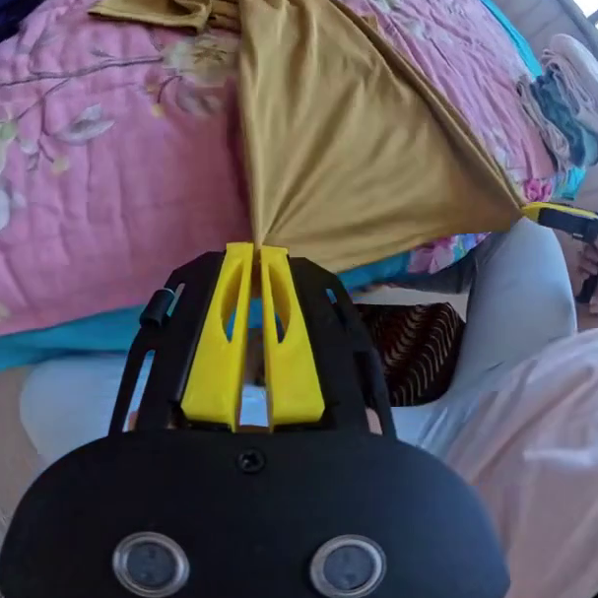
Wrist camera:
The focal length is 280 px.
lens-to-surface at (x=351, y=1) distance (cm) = 30.1
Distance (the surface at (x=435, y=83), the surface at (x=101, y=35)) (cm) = 50.7
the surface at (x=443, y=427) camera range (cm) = 27.4
